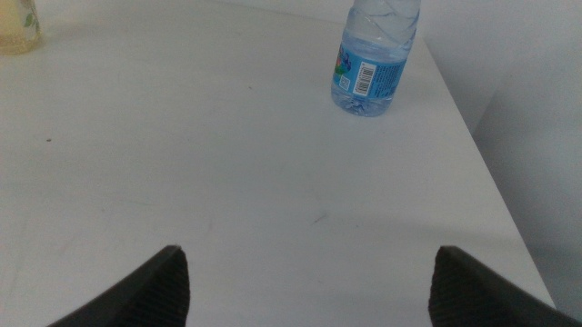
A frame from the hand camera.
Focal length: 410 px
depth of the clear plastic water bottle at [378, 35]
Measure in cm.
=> roughly 37.6 cm
